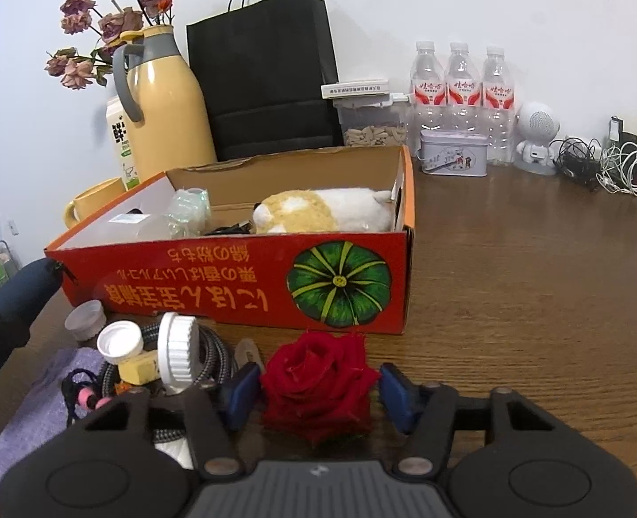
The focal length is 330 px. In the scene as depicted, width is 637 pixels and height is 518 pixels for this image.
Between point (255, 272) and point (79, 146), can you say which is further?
point (79, 146)

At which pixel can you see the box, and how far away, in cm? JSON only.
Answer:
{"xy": [240, 278], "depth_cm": 19.5}

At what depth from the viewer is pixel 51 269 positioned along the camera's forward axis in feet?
0.585

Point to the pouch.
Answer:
[14,300]

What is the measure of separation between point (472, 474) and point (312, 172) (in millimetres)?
369

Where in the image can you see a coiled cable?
(214,353)

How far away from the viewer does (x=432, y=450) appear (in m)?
0.058

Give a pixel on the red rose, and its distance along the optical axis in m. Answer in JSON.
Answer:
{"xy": [320, 380], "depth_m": 0.119}

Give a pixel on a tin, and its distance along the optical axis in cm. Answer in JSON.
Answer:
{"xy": [453, 154], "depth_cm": 45.5}

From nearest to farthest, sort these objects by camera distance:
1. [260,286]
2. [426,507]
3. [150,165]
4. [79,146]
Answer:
[426,507], [260,286], [150,165], [79,146]

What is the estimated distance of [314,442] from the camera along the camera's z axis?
116 mm

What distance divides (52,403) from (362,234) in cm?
22.5

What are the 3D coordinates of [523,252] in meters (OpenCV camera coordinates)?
(0.188, -0.011, 0.261)

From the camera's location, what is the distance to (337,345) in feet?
0.442

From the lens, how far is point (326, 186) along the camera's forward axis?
390 mm

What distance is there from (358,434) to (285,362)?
0.052m

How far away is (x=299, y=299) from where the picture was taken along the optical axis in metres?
0.194

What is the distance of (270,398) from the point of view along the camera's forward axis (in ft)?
0.407

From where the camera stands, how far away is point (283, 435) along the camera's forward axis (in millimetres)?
143

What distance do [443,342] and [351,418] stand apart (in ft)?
0.311

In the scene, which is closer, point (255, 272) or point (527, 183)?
point (255, 272)

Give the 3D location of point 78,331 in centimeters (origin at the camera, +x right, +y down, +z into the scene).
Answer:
(-20.4, 5.6, 21.9)
